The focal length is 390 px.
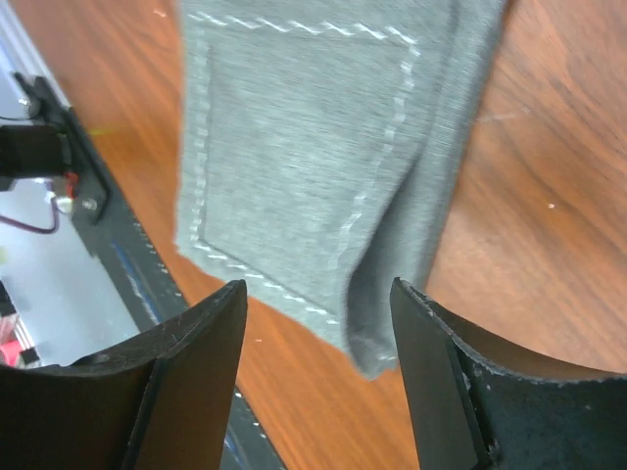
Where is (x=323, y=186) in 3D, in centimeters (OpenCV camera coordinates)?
(0.2, -3.9, 27.5)

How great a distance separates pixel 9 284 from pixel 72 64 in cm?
53.0

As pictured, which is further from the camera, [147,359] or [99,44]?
[99,44]

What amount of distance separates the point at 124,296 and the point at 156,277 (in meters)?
0.080

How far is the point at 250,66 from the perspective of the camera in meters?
0.291

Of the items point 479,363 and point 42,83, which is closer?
point 479,363

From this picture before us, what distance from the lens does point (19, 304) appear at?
740mm

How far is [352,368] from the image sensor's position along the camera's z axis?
0.306m

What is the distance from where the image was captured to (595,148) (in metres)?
0.187

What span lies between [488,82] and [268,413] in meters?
0.342

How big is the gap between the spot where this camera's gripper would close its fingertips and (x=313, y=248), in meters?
0.144

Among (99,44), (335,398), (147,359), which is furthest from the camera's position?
(99,44)

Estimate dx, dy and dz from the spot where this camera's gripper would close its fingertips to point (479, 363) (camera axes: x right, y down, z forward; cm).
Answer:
(3.1, 0.5, -7.8)

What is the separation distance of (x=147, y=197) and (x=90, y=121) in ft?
0.431

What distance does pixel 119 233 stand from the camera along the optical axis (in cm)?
46.4

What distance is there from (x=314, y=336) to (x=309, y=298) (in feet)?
0.127

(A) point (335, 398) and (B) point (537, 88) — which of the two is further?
(A) point (335, 398)

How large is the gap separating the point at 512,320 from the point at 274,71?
0.761ft

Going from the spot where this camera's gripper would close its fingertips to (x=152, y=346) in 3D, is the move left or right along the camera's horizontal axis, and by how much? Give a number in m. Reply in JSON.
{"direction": "left", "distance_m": 0.035}

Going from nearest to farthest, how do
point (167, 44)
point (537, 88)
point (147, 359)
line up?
point (147, 359) < point (537, 88) < point (167, 44)

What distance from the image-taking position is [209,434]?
100mm

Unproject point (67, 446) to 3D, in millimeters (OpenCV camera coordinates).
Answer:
(-34, 27, 51)

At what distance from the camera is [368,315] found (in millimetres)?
262

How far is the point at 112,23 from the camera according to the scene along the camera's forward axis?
388 mm

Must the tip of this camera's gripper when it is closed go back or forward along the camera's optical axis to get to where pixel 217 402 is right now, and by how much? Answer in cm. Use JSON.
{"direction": "back", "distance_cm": 4.3}

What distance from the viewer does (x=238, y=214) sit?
0.333 meters

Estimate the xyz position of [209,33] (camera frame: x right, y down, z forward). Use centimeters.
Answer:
(-9.1, -16.8, 30.8)
